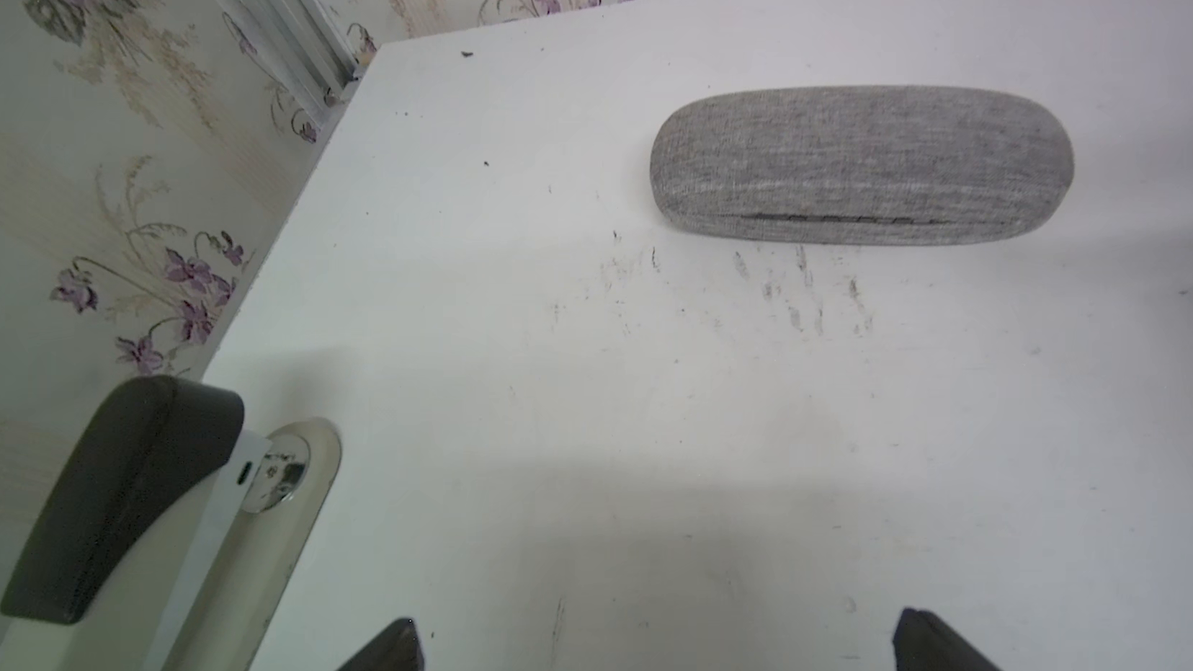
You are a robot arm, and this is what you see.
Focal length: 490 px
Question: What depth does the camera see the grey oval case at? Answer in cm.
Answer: Roughly 18 centimeters.

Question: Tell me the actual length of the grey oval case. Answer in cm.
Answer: Probably 16 centimeters.

